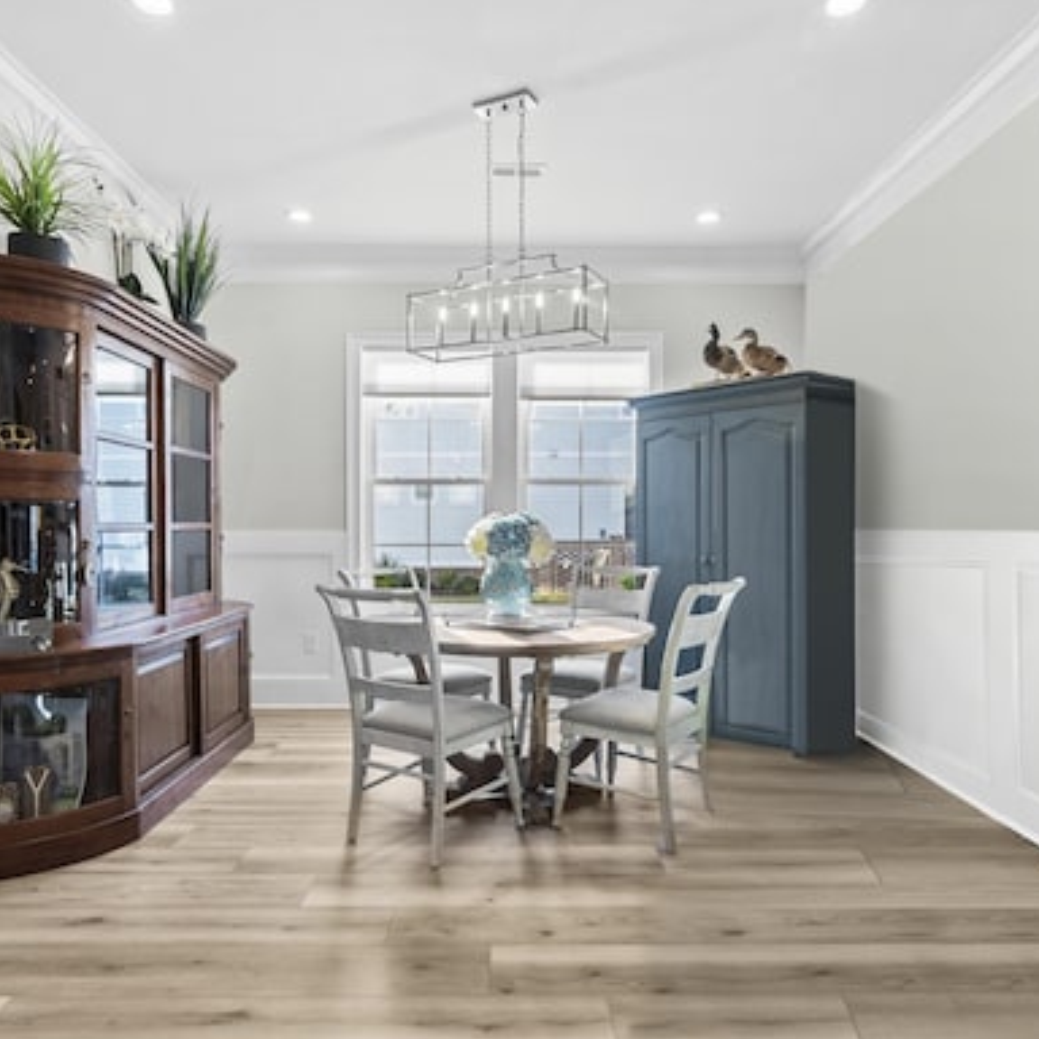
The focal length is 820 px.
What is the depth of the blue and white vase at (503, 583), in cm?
337.3
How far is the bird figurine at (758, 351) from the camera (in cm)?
429.3
